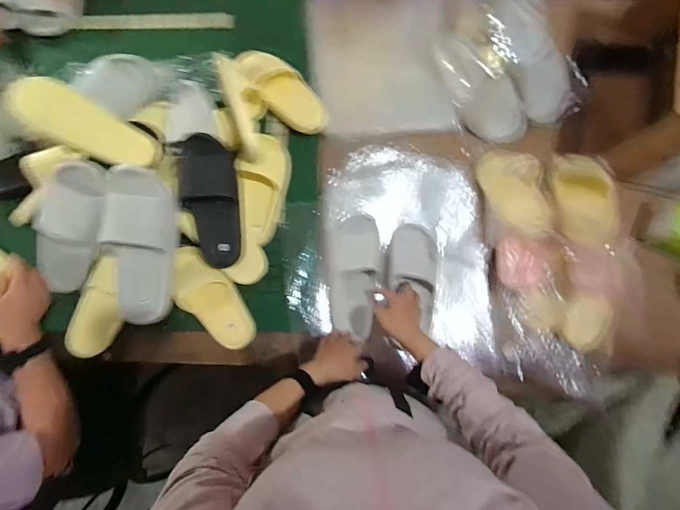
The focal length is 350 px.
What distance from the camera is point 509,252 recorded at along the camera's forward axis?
2.223 ft

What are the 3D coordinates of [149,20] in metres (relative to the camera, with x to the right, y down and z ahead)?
(-0.460, -0.567, 0.851)

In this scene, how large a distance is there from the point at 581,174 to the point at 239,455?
70.0cm

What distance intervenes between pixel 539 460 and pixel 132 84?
2.953ft

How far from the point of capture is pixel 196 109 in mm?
697

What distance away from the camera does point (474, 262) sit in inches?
28.05

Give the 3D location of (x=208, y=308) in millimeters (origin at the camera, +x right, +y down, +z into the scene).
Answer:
(-261, 107, 699)

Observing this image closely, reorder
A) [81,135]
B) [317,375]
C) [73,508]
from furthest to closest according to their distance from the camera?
[73,508], [81,135], [317,375]

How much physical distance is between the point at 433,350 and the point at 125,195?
587 mm

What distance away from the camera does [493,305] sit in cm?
70.4

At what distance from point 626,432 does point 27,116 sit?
1.22m

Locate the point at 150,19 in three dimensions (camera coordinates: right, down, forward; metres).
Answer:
(-0.457, -0.570, 0.849)

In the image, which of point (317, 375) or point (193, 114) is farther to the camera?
point (193, 114)

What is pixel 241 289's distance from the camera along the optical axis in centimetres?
74.6

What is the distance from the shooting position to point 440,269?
723 mm

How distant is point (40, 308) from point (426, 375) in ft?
2.28

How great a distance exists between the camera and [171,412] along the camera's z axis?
1065mm

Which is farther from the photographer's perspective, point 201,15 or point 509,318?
point 201,15

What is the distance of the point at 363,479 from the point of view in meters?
0.27

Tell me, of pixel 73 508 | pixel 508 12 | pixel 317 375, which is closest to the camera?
pixel 317 375

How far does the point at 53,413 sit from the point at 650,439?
1057 mm

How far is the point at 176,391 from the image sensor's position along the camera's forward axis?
1.08 m

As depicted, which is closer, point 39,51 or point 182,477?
point 182,477
